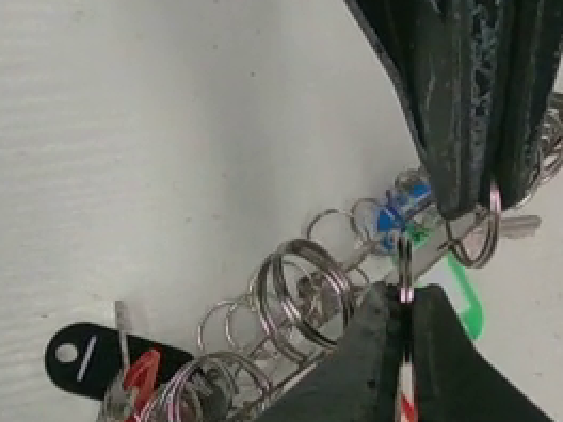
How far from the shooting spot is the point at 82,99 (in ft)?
0.947

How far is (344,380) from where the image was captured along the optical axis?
0.098 meters

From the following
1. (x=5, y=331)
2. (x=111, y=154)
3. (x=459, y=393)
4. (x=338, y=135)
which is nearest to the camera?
(x=459, y=393)

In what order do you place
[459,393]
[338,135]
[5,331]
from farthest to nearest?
[338,135] → [5,331] → [459,393]

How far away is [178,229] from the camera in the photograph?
0.937ft

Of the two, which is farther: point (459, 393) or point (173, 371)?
point (173, 371)

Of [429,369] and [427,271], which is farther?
[427,271]

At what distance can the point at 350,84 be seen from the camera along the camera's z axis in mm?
317

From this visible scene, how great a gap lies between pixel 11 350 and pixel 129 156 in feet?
0.233

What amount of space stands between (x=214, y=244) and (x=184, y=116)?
0.151 ft

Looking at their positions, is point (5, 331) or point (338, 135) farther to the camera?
point (338, 135)

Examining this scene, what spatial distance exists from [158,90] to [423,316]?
7.61 inches

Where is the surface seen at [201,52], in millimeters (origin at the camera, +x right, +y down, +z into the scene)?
(-27, -57, 304)

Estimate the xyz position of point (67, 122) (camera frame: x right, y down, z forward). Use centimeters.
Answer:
(-6.9, -2.9, 28.5)

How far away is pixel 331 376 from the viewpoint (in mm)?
100

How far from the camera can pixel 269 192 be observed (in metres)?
0.297

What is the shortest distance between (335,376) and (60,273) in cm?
18.8

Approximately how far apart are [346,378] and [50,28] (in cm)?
22.6

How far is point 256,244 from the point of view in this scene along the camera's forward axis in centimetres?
29.1

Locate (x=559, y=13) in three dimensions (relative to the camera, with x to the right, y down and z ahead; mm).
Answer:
(44, -31, 125)

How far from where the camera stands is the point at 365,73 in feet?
1.048

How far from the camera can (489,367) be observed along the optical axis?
0.332 feet

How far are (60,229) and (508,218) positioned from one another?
0.164 meters
